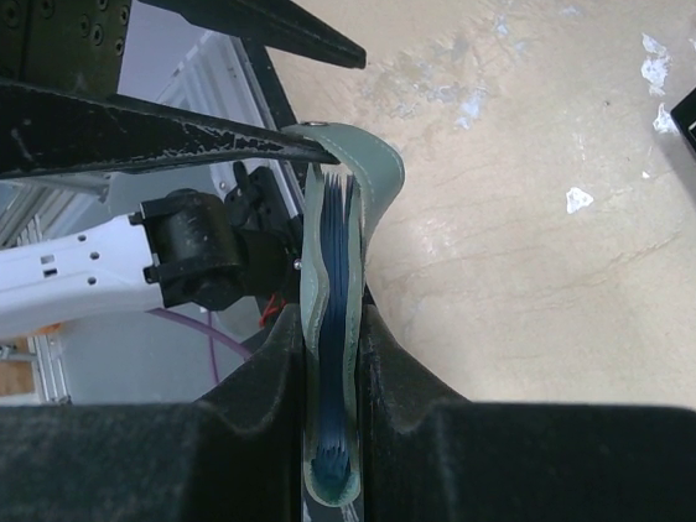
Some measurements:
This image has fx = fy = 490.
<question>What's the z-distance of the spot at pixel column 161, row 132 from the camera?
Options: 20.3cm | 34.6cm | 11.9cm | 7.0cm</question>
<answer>11.9cm</answer>
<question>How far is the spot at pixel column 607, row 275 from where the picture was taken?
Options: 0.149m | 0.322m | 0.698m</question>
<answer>0.322m</answer>
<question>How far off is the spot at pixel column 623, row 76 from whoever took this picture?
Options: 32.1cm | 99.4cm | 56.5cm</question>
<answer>32.1cm</answer>
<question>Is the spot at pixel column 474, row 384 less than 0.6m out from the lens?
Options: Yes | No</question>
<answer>Yes</answer>
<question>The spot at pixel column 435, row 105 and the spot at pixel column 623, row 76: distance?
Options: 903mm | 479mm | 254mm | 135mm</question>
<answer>135mm</answer>
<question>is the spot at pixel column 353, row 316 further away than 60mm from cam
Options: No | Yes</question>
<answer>Yes</answer>
